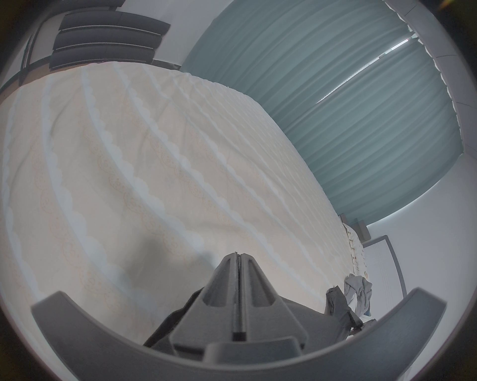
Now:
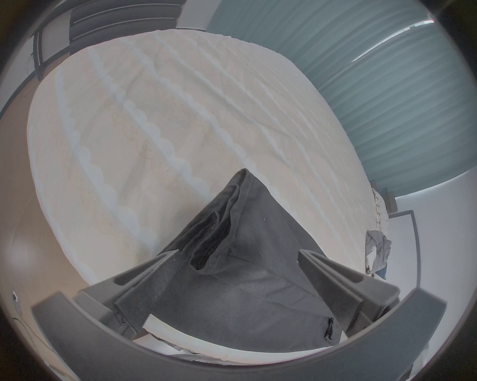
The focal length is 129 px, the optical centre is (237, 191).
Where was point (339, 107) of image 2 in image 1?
[305, 148]
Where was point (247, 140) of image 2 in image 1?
[161, 271]
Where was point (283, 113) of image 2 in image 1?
[239, 184]
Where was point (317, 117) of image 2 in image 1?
[285, 170]
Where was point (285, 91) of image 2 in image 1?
[246, 145]
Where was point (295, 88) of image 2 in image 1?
[260, 137]
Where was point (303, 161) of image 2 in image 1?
[263, 260]
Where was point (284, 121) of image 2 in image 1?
[238, 199]
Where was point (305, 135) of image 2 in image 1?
[268, 209]
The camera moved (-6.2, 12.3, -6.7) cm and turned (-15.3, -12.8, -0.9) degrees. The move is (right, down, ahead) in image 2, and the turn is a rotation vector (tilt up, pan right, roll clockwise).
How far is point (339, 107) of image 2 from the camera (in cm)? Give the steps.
In image 1: (305, 148)
Lens distortion: too large to triangulate
Depth ≈ 95.7 cm
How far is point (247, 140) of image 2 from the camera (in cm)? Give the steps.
In image 1: (161, 271)
Lens distortion: too large to triangulate
Depth ≈ 19.3 cm
